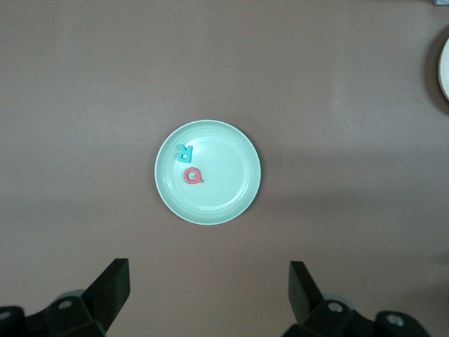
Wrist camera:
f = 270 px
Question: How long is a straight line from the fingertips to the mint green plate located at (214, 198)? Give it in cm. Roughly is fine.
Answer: 37cm.

